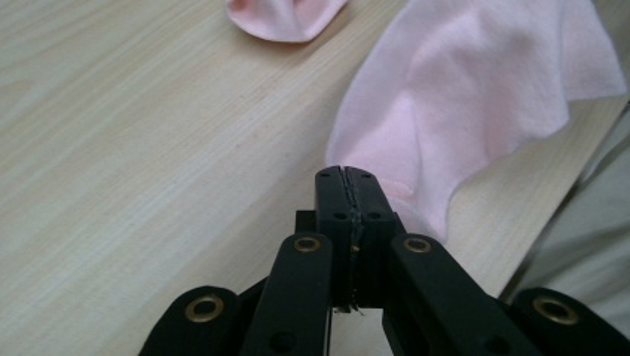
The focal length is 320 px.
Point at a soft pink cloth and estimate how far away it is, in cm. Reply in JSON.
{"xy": [278, 20], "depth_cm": 16.6}
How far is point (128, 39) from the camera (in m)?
0.179
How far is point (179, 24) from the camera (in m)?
0.184
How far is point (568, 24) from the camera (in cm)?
12.2
